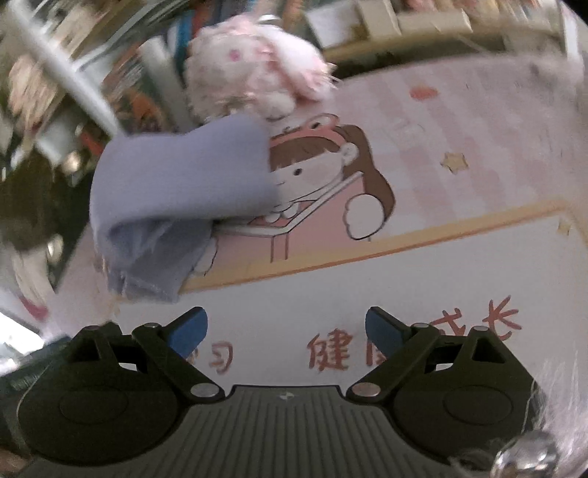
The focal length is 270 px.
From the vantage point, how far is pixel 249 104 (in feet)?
1.156

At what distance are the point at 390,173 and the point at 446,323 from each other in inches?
5.34

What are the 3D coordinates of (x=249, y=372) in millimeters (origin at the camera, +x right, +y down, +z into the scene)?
(-23, 87, 172)

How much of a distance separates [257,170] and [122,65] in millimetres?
374

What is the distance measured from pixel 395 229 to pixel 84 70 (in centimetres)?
66.6

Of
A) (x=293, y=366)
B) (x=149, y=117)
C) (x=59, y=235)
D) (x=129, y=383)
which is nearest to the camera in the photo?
(x=129, y=383)

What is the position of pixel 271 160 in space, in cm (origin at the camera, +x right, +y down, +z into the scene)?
(-1.5, -9.9, 31.3)

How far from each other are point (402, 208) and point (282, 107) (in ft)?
0.811

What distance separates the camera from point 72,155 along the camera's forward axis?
60.6 cm

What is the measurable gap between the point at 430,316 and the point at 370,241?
0.231 ft

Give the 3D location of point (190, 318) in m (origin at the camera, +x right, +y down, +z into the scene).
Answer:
(-0.037, 0.030, 0.103)

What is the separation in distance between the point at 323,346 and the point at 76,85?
2.102 ft

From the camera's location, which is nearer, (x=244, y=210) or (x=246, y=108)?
(x=244, y=210)

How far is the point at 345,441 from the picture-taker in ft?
0.133

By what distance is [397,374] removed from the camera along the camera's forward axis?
60 mm

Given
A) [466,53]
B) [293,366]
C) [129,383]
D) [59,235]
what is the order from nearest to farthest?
[129,383]
[293,366]
[466,53]
[59,235]

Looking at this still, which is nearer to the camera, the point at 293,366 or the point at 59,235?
the point at 293,366

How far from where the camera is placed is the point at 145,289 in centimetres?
27.1

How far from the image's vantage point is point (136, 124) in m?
0.447

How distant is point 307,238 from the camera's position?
0.722ft

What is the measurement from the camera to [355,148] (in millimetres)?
259

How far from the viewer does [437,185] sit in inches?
7.43

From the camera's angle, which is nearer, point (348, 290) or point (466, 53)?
point (348, 290)
